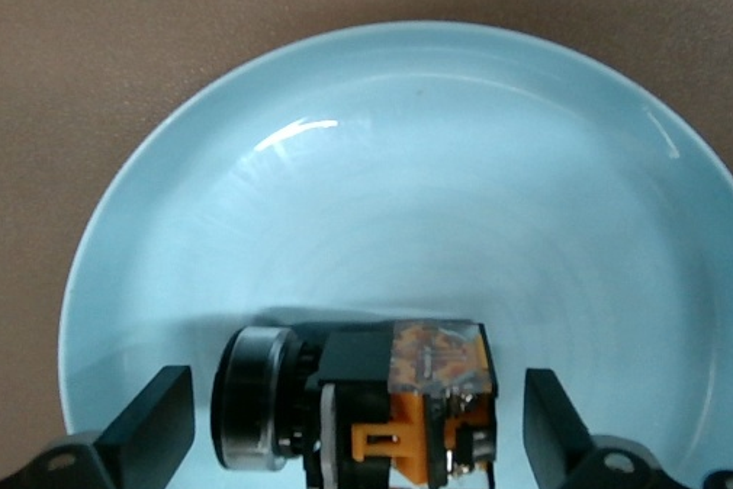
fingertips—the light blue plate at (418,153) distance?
7.5 centimeters in a straight line.
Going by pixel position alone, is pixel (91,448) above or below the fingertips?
Pixel (91,448) appears below the fingertips in the image.
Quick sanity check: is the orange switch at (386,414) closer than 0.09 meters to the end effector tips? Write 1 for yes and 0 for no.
1
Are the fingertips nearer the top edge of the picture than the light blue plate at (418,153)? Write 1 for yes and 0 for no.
0.
